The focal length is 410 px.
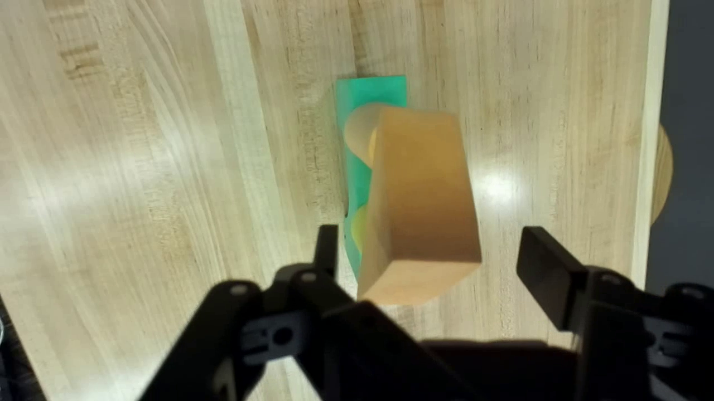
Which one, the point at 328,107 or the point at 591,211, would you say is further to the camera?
the point at 591,211

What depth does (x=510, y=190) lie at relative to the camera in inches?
15.26

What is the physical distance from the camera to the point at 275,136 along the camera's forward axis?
0.334 m

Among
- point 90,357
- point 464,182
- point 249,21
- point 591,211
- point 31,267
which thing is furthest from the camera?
point 591,211

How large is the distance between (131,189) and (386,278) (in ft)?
0.824

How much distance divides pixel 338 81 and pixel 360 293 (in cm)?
19.0

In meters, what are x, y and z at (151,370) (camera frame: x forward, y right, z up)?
(0.373, -0.188, -0.155)

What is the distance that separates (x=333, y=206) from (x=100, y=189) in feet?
0.610

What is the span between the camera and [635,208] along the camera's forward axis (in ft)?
1.375

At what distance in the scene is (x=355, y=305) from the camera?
0.098 metres

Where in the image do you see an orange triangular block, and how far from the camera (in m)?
(427, 184), 0.167 m

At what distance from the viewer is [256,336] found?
0.362 ft

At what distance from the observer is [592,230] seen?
41.7 centimetres

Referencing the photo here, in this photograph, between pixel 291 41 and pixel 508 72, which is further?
pixel 508 72

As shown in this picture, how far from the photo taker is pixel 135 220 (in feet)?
1.092

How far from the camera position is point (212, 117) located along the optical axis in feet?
1.053

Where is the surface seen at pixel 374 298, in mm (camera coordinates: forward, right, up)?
(193, 8, -46)

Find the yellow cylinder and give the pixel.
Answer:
[358,227]

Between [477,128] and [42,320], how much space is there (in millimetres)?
404
